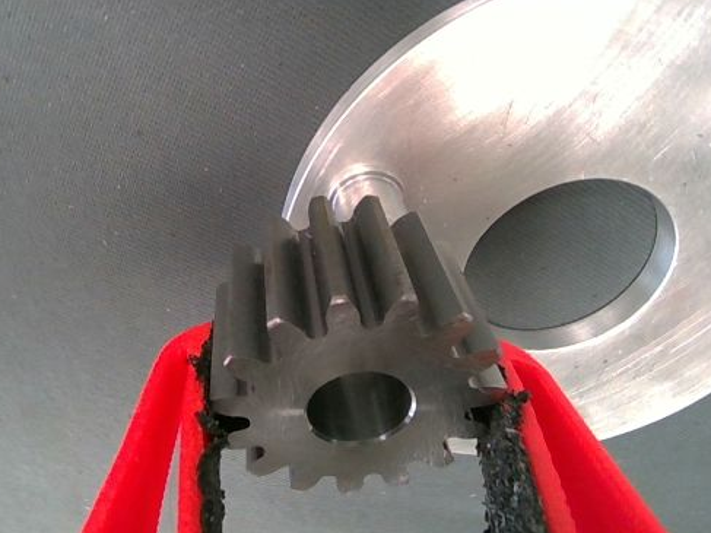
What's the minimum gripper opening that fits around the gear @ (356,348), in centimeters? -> 4 cm
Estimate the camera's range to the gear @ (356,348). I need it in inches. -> 3 in
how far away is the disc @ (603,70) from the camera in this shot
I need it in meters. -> 0.11 m
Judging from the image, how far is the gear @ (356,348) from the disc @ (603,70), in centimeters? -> 8 cm
